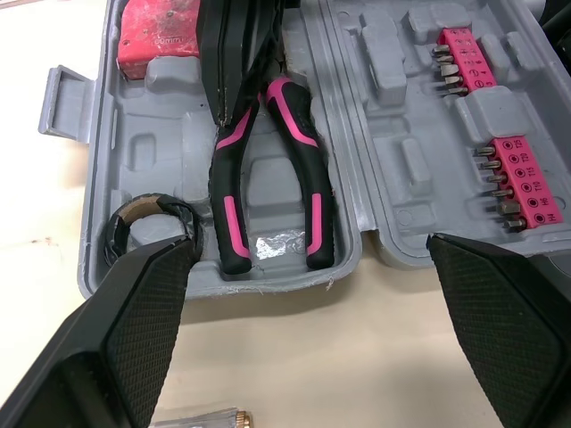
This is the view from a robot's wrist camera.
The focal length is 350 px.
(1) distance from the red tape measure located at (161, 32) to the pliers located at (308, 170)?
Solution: 12.3 cm.
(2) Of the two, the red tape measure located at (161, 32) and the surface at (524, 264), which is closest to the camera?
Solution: The surface at (524, 264).
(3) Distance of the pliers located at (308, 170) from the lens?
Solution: 16.5 cm.
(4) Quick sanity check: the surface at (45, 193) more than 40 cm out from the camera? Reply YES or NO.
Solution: NO.
